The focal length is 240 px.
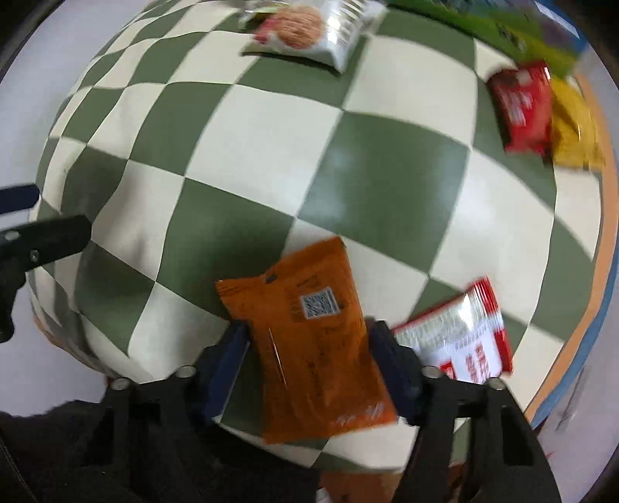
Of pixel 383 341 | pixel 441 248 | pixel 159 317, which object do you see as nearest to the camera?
pixel 383 341

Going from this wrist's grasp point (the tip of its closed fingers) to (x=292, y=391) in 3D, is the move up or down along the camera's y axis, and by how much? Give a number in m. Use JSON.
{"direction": "down", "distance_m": 0.034}

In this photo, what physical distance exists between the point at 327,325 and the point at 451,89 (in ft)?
0.560

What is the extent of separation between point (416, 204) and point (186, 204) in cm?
13.7

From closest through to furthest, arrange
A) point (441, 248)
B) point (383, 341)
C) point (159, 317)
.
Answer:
1. point (383, 341)
2. point (441, 248)
3. point (159, 317)

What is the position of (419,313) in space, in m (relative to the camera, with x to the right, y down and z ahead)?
(0.063, 0.029, 0.117)

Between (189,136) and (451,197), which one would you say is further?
(189,136)

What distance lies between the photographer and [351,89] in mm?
119

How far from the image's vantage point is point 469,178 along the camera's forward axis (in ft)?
0.351

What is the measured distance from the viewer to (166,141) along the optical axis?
0.141 m

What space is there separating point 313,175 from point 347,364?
0.101 m

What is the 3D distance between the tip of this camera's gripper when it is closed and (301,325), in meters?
0.010

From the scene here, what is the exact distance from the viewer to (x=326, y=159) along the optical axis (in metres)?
0.124

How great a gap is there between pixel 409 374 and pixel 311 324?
6.0cm

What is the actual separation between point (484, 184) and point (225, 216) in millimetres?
155

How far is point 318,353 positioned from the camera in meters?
0.114

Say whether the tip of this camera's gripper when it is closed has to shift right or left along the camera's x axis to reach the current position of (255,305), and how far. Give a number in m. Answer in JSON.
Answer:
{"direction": "left", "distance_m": 0.027}

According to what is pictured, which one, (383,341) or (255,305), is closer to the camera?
(383,341)

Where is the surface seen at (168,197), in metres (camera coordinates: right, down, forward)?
(-0.092, -0.043, 0.141)

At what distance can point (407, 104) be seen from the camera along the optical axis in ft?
0.364

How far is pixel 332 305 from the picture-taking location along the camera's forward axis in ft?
0.389

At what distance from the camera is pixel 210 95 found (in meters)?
0.139

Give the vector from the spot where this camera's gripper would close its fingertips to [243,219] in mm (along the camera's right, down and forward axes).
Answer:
(-35, -59, 3)

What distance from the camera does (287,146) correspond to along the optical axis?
0.128 metres

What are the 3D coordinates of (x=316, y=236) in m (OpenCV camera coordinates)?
(0.007, -0.013, 0.125)

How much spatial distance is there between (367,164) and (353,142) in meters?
0.015

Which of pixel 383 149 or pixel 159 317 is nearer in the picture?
pixel 383 149
